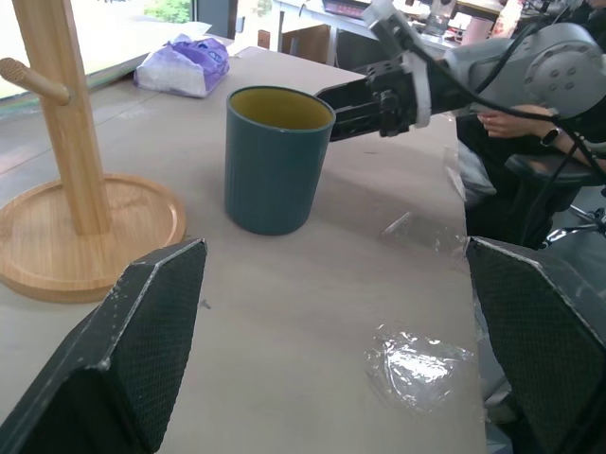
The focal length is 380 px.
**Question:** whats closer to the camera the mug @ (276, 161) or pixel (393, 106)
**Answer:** The mug @ (276, 161)

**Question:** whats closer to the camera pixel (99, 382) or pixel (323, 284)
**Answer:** Pixel (99, 382)

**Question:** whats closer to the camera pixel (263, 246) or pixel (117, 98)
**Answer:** Pixel (263, 246)

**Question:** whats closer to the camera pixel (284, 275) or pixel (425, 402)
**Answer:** Pixel (425, 402)

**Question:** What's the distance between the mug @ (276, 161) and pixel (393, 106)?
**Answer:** Roughly 0.115 metres

